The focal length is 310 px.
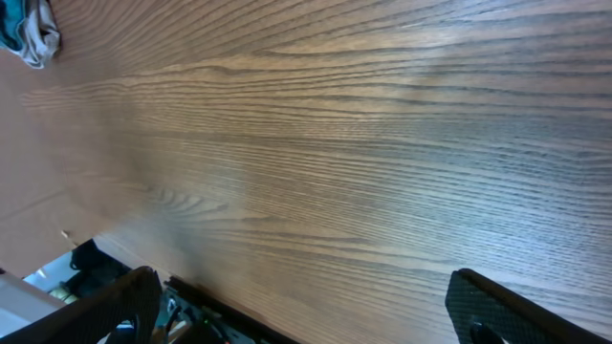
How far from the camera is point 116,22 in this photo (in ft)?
1.154

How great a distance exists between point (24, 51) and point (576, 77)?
2.037ft

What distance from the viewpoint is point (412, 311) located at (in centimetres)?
27.3

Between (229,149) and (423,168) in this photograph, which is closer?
(423,168)

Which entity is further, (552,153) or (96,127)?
(96,127)

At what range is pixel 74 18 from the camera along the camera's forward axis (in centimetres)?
40.3

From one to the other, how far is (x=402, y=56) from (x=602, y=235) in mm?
150

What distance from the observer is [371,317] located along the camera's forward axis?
31.0 cm

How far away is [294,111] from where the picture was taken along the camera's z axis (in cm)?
25.7

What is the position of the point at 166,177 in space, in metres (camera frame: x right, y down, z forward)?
(-0.193, 0.009, 0.437)

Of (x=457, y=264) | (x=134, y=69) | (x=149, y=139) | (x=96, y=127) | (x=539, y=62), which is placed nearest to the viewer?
(x=539, y=62)

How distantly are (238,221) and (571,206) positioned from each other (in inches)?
12.18

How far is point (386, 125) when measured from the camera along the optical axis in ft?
0.706

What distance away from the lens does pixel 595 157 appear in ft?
0.516

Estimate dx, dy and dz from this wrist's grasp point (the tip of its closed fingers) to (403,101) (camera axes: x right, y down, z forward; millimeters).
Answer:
(65, -80, 107)

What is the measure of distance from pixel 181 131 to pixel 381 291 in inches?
11.06

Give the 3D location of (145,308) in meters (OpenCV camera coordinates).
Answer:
(-0.045, 0.039, 0.087)

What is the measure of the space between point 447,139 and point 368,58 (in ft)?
0.239

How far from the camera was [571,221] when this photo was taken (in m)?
0.175

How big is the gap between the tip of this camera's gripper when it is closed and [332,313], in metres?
0.281

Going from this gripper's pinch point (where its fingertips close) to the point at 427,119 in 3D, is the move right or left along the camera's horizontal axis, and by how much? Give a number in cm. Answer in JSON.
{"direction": "right", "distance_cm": 8.0}

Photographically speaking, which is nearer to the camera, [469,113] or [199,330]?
[469,113]

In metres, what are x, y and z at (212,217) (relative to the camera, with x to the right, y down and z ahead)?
(-0.119, 0.062, 0.409)

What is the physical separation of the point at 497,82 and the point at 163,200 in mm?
451

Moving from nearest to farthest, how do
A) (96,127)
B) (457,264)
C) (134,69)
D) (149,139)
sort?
1. (457,264)
2. (134,69)
3. (149,139)
4. (96,127)

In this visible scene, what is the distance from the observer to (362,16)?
194 mm

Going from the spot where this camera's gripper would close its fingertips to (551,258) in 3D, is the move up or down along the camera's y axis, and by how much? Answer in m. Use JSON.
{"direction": "down", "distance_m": 0.019}
